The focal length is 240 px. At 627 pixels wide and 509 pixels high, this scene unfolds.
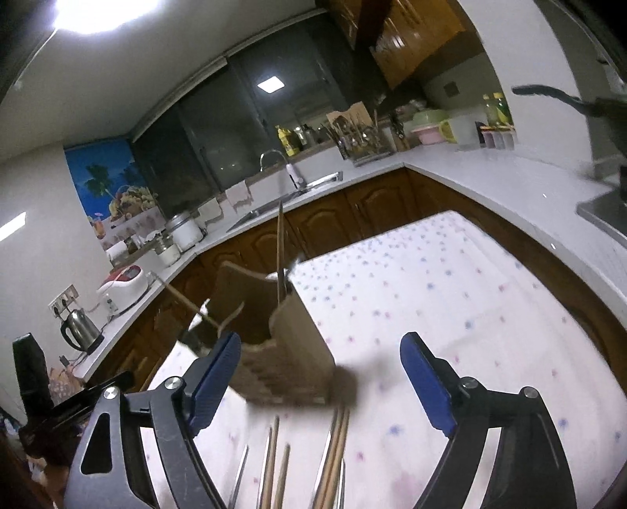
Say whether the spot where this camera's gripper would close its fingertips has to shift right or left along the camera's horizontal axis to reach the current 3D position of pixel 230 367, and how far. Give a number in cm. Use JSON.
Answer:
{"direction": "left", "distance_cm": 4.2}

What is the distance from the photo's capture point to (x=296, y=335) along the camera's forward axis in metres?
0.236

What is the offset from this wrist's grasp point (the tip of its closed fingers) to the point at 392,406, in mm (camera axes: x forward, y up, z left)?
(92, -111, -79)

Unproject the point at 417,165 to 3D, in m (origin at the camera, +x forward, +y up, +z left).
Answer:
(0.892, 0.436, -0.414)

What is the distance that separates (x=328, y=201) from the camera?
4.158ft

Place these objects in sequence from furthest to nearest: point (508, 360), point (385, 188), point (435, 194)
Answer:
1. point (385, 188)
2. point (435, 194)
3. point (508, 360)

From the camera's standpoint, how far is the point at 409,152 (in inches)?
49.75

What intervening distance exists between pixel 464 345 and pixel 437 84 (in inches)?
69.01

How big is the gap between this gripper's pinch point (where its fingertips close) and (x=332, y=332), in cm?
24.9

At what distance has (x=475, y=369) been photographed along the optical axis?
0.204m

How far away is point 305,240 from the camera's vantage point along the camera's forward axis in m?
1.389

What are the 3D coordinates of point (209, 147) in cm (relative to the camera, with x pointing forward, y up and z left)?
(183.0, 110.1, 98.7)

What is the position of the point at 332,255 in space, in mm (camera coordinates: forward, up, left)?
(614, 34, -35)

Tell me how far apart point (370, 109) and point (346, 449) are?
1991 mm

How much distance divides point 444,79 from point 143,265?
2549 mm

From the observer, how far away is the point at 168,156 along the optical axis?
1.866 metres

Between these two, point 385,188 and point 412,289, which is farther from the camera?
point 385,188

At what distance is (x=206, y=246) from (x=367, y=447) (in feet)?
5.018

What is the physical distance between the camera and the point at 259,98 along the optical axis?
160.3 cm

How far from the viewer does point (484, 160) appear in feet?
2.023

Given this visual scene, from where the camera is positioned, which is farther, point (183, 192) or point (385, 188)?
point (183, 192)

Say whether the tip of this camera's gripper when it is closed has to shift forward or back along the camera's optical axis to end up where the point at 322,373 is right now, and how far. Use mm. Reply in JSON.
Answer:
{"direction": "forward", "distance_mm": 138}

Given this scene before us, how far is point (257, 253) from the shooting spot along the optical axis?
1.459 meters

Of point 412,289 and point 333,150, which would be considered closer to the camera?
point 412,289

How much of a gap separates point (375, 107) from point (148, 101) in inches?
79.66

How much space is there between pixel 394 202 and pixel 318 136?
34.65 inches

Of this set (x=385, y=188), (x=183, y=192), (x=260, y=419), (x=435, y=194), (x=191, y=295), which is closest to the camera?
(x=260, y=419)
